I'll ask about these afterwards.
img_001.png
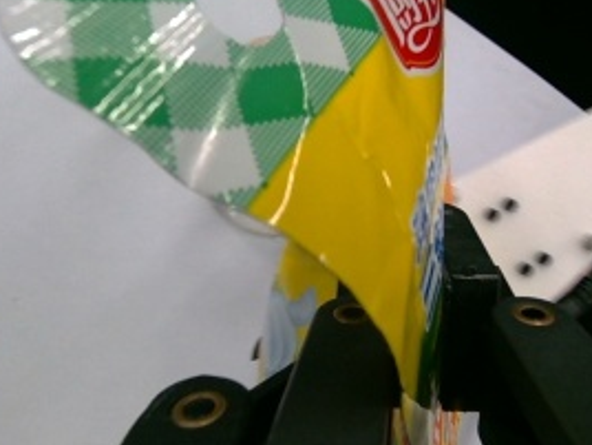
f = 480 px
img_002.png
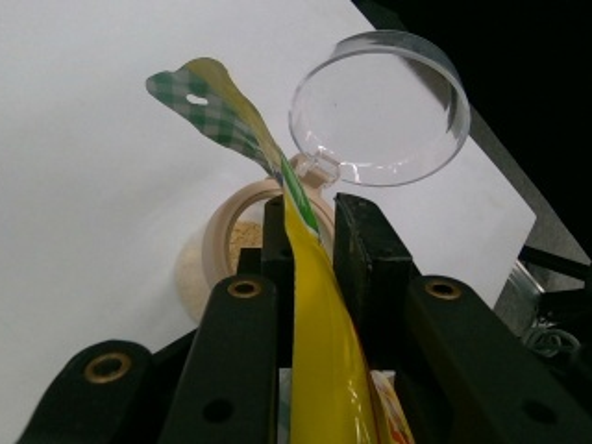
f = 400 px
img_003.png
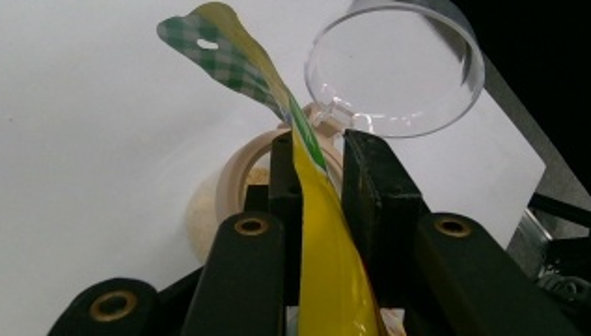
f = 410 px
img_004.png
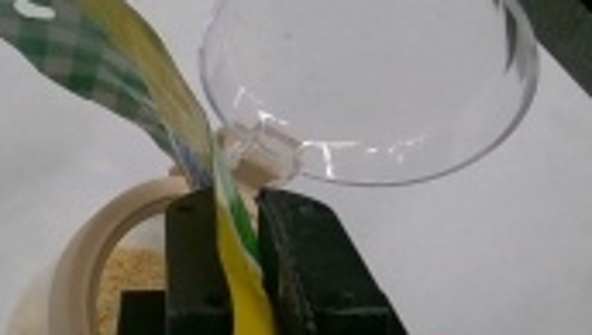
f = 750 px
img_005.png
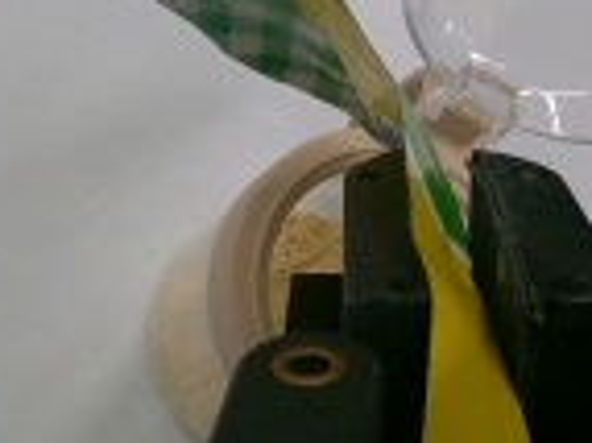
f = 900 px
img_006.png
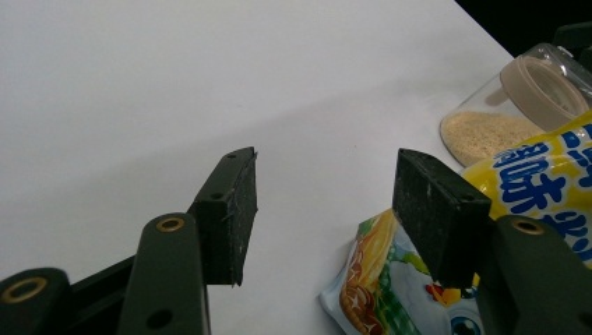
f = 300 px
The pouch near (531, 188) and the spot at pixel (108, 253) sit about 0.196m from each other.
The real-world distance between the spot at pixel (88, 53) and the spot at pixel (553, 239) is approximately 0.267m.
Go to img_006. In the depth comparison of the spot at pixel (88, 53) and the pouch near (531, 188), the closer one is the pouch near (531, 188).
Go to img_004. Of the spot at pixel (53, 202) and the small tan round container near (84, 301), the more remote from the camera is the spot at pixel (53, 202).
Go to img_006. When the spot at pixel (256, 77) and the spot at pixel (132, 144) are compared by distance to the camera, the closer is the spot at pixel (132, 144).
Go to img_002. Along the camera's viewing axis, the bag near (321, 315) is 0.080m out.
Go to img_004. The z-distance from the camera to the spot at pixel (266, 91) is 0.210m.
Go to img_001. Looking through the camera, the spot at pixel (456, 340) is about 0.079m away.
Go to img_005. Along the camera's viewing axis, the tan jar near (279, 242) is 0.216m out.
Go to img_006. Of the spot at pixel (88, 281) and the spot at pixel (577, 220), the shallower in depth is the spot at pixel (88, 281).
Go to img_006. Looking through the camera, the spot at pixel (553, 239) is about 0.064m away.
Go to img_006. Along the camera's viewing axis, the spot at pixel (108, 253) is 0.155m out.
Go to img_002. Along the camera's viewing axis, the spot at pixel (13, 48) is 0.257m out.
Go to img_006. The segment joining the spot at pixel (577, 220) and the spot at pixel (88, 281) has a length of 0.151m.
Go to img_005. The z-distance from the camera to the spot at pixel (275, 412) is 0.069m.
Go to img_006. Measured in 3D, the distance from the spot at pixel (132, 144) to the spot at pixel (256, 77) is 0.118m.
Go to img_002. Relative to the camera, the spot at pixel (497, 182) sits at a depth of 0.447m.
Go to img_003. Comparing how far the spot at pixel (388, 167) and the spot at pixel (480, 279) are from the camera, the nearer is the spot at pixel (480, 279).
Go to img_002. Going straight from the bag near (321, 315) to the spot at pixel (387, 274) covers 0.015m.
